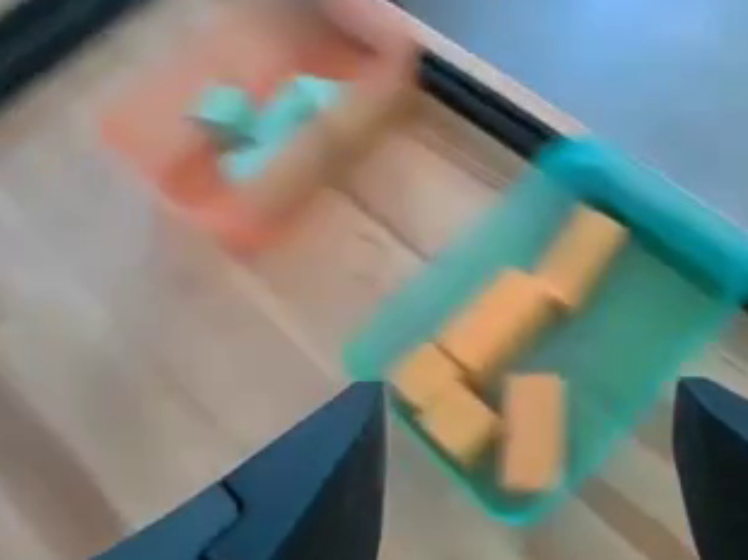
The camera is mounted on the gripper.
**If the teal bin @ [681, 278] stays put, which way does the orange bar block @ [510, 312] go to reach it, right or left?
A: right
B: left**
A

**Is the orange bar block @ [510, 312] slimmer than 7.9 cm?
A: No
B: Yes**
B

